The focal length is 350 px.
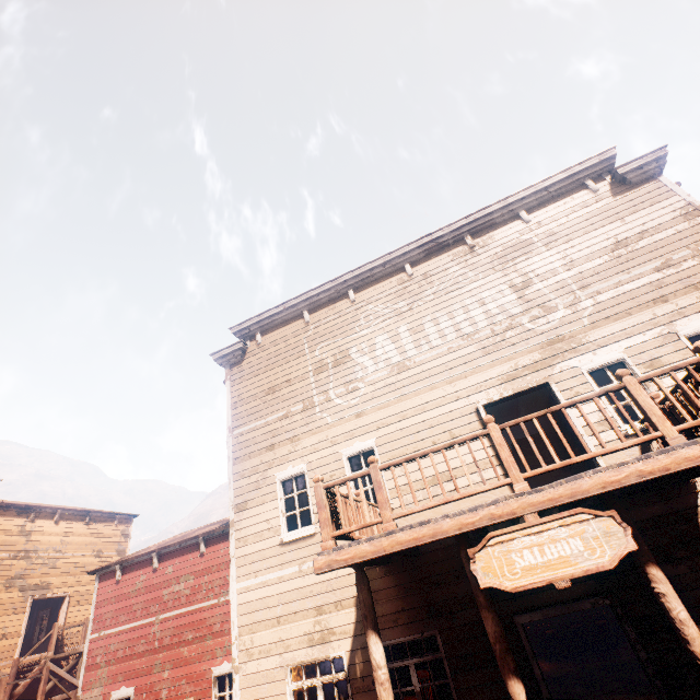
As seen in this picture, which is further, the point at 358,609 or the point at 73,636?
the point at 73,636

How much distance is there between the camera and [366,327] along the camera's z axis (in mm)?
10758

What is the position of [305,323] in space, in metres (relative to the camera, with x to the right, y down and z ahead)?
(-1.49, -0.90, 11.80)

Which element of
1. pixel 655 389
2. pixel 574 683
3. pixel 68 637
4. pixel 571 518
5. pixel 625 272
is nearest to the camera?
pixel 571 518

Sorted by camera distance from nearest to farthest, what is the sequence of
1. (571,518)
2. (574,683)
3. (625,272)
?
(571,518) → (625,272) → (574,683)

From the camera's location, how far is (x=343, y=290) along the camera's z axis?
11.7m

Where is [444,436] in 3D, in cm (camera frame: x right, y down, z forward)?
(227, 208, 839)

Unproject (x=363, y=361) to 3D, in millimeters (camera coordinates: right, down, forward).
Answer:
(400, 336, 10242)

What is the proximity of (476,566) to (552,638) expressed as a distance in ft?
41.6

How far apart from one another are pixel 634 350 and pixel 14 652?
25.4 meters

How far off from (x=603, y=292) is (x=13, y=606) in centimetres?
2555

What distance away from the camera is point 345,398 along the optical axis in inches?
390

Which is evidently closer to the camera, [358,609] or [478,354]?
[358,609]

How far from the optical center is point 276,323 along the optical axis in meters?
12.2

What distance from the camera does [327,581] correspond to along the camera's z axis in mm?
7910

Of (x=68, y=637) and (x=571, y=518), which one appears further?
(x=68, y=637)

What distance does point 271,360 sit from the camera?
38.1 ft

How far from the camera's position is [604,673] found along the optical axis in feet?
31.3

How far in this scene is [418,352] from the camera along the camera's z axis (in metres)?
9.70

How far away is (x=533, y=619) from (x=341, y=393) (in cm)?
627

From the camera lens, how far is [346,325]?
11117mm

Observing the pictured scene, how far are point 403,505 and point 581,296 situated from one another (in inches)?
280

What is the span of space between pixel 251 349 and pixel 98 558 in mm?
17142
